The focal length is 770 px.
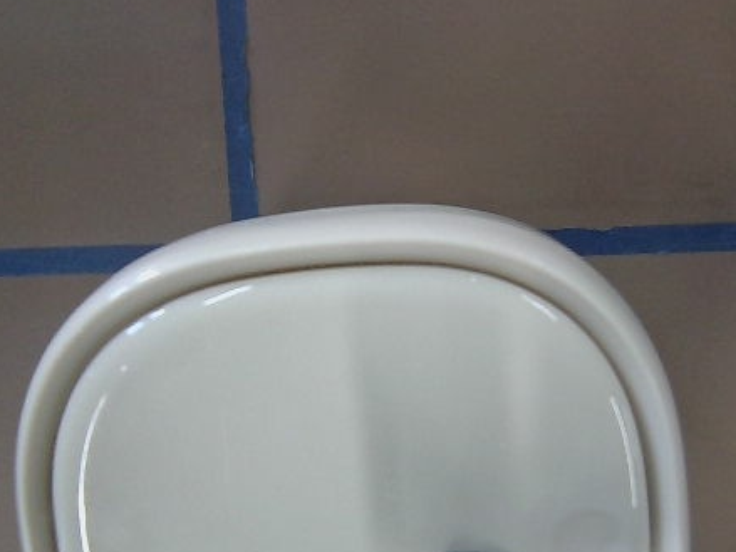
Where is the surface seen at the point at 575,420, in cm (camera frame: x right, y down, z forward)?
(4.2, 3.0, 15.5)

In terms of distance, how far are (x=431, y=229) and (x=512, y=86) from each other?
0.13 metres

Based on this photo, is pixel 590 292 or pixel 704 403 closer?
pixel 590 292

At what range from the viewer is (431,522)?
162mm

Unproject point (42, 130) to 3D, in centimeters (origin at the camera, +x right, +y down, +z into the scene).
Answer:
(-11.1, -5.0, 27.9)

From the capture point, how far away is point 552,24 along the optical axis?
10.18 inches

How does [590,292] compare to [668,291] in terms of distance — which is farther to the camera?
[668,291]

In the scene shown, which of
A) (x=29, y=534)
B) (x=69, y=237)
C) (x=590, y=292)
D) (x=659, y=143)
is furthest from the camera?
(x=69, y=237)

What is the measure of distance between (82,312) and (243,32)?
137 millimetres

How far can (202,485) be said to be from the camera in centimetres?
16.6

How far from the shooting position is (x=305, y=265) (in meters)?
0.16

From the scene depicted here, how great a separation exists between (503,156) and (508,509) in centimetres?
14.0

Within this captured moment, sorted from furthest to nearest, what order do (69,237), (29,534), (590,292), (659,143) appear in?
1. (69,237)
2. (659,143)
3. (29,534)
4. (590,292)

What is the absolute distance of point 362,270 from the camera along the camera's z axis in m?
0.16

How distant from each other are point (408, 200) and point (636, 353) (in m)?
0.13

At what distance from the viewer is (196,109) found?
0.894ft

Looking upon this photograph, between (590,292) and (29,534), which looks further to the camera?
(29,534)

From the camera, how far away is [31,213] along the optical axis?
0.28m

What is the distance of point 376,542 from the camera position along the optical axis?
0.540ft

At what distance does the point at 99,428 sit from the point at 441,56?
0.17 meters

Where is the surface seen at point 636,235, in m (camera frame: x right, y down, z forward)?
(0.093, -0.014, 0.265)

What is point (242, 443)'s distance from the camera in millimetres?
164

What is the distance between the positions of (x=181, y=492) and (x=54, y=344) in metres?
0.04
